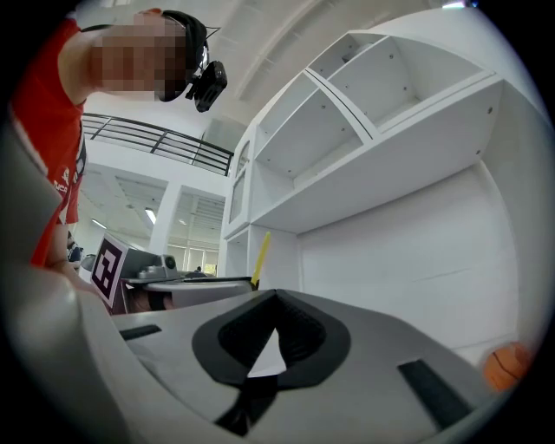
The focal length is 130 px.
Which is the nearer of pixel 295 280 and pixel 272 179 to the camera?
pixel 295 280

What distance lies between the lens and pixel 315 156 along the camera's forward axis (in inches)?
20.98

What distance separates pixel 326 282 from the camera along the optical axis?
0.41 m

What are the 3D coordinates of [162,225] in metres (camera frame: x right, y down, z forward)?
(-1.515, 0.059, 1.388)

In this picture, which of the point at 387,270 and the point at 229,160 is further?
the point at 229,160

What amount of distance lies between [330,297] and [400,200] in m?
0.36

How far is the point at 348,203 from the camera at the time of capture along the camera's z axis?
1.021 feet

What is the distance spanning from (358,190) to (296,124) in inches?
12.94

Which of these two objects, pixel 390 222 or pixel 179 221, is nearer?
pixel 390 222

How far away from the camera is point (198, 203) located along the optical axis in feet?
7.54

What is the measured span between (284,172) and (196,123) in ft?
11.72

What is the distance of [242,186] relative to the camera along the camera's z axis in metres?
0.61

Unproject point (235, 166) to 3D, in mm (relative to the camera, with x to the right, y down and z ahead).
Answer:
(-276, -351, 787)

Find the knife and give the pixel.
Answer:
[261, 254]

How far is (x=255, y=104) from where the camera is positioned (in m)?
2.83

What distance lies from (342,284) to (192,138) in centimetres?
327.1

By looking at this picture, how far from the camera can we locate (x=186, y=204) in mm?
2283

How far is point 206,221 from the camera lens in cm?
301.6
